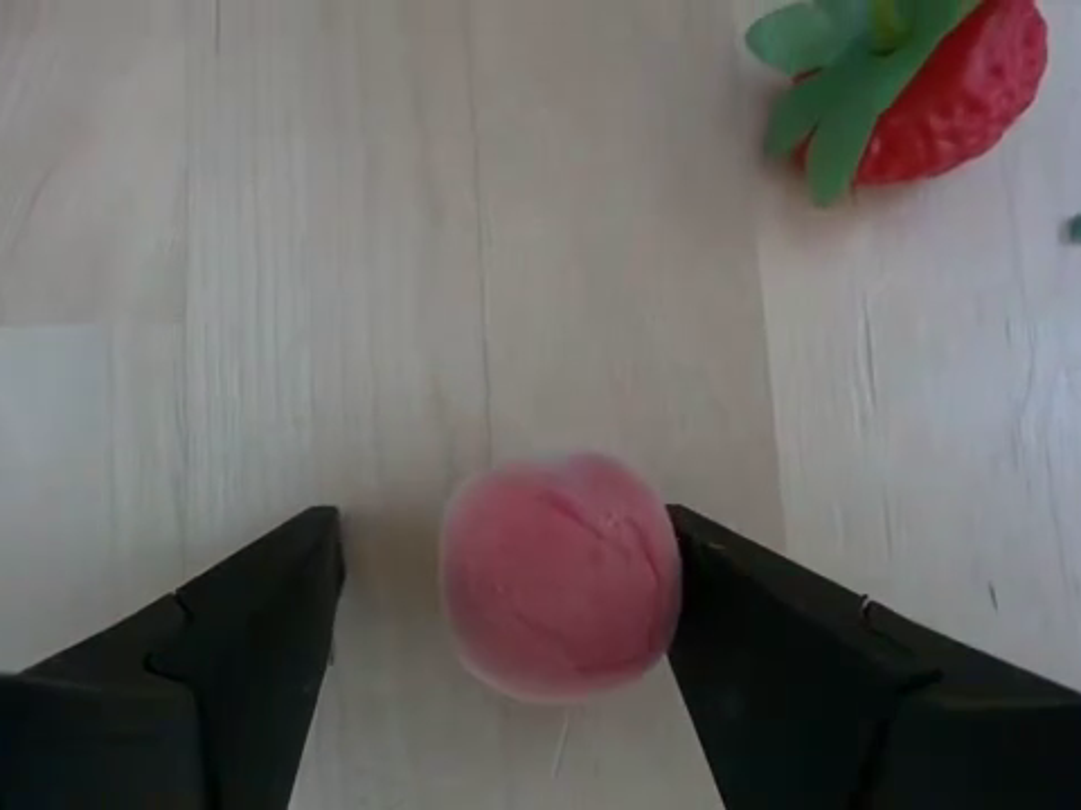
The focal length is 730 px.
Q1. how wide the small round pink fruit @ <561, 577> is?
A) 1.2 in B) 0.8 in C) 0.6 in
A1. A)

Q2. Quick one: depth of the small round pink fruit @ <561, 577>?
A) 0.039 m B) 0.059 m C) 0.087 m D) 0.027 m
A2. C)

